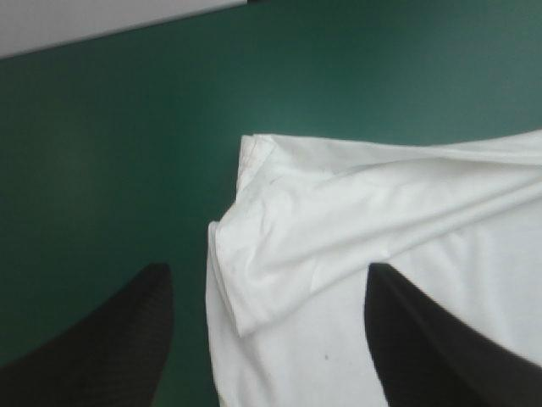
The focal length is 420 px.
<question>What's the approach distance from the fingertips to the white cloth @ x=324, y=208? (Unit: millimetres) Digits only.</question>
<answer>183</answer>
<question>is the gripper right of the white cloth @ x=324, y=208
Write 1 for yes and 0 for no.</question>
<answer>0</answer>
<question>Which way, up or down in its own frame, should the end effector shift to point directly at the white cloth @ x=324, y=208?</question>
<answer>down</answer>
